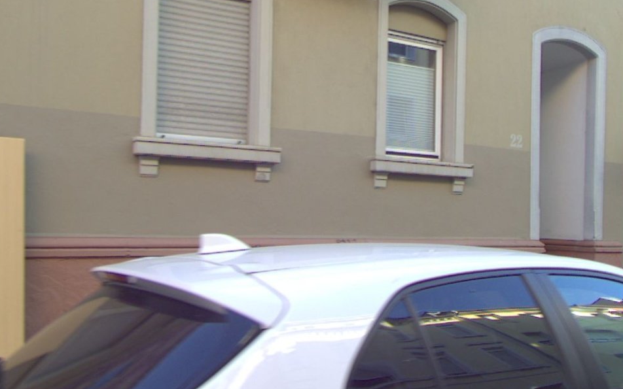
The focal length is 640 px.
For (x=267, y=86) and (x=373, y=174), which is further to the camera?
(x=373, y=174)

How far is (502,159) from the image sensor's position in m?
8.13

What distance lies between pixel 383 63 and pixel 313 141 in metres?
1.46

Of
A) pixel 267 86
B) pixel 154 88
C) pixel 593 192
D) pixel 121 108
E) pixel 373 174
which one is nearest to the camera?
pixel 121 108

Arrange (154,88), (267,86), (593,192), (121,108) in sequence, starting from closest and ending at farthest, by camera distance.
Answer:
(121,108)
(154,88)
(267,86)
(593,192)

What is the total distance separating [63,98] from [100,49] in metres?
0.52

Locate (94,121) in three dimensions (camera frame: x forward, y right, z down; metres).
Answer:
(5.44, -1.86, -0.60)

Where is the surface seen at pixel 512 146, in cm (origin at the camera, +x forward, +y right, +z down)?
(818, 250, -57)

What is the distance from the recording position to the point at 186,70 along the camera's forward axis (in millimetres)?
6094

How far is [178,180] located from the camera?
5822 mm

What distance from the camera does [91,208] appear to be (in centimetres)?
541

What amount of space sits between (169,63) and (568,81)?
6.02 meters

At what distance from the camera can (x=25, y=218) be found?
200 inches

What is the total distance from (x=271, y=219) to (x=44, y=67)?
2.46 metres

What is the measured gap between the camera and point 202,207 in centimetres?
596

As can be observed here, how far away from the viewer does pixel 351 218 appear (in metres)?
6.86

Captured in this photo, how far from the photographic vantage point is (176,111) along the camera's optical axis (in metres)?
6.02

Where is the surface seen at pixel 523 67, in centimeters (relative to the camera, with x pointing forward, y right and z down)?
(836, 268, -155)

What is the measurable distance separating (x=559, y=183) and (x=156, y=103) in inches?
243

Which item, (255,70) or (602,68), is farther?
(602,68)

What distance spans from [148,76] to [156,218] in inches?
47.5

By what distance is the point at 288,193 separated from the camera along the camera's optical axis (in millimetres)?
6468

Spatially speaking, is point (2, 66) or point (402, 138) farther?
point (402, 138)
